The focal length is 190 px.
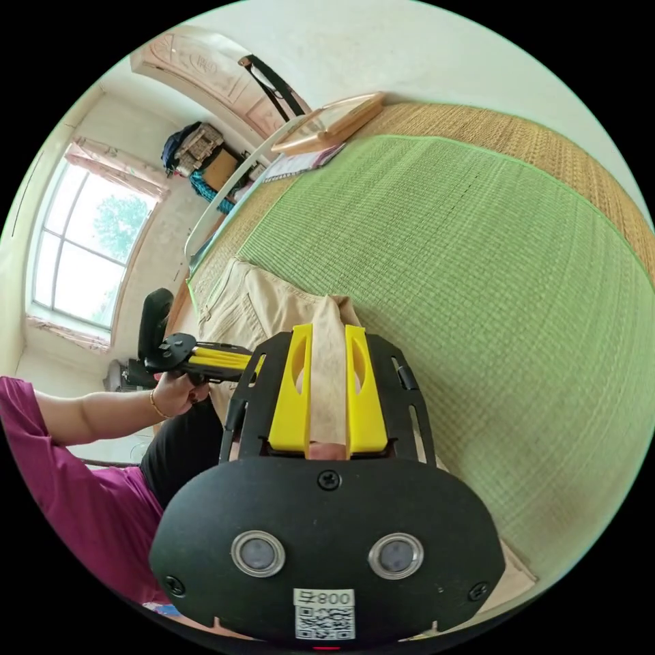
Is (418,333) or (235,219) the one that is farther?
(235,219)

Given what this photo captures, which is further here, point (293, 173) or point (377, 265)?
point (293, 173)

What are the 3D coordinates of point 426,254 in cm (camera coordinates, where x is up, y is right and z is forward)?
(12.0, 14.4, 25.4)

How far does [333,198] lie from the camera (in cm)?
39.6

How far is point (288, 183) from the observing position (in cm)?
54.6

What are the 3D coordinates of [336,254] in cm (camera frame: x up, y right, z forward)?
(15.2, 1.1, 34.6)

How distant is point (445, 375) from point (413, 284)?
13.3cm

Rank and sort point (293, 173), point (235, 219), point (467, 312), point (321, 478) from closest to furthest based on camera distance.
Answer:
1. point (321, 478)
2. point (467, 312)
3. point (293, 173)
4. point (235, 219)

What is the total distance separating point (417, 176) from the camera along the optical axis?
285mm

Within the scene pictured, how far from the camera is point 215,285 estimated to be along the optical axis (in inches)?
23.66

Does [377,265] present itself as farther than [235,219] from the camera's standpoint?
No

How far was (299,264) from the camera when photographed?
1.302ft

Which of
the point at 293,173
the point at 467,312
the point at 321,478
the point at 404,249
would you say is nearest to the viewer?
the point at 321,478

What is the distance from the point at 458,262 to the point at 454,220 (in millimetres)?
82

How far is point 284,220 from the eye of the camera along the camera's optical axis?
0.482 m

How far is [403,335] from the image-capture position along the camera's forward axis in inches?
9.82

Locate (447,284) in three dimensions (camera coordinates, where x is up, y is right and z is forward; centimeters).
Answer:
(6.8, 15.9, 22.9)

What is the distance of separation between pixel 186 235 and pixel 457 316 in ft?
11.765

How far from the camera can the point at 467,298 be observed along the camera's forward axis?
21.1cm

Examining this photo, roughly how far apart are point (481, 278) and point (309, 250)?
0.327 m

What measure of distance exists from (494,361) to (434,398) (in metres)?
0.087

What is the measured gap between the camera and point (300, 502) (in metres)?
0.039

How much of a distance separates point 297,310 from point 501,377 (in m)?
0.324
